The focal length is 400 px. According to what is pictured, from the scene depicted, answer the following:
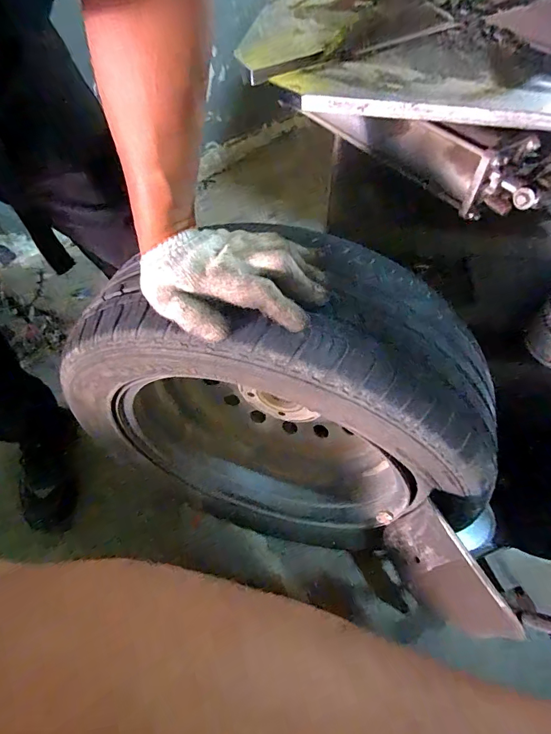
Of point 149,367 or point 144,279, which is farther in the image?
point 149,367

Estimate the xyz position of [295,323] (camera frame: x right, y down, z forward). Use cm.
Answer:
(1.7, -3.8, 34.6)

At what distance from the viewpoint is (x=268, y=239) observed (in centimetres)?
36.7

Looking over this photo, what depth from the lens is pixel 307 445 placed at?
810 mm

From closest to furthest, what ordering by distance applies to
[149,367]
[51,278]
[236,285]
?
[236,285] → [149,367] → [51,278]

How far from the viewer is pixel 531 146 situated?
1.488ft

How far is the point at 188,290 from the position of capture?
1.114 ft

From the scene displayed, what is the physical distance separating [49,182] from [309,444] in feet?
1.986

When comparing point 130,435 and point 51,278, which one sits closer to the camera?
point 130,435

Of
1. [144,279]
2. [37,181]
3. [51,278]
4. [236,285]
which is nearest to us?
[236,285]

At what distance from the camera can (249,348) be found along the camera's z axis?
1.177 ft

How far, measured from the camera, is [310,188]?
5.589ft

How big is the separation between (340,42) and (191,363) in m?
0.389

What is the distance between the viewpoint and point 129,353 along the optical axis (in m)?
0.402

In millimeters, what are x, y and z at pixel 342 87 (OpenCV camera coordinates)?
(65, -272, 391)

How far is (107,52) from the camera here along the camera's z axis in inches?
11.30

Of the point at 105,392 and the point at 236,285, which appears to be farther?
the point at 105,392

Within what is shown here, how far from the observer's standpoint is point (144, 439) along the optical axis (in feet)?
2.257

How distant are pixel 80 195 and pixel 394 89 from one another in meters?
0.414

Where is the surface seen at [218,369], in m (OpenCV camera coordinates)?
(-0.053, 0.002, 0.372)

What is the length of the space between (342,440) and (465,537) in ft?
0.864

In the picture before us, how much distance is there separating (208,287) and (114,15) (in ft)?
0.622

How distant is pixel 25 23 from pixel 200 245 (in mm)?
334
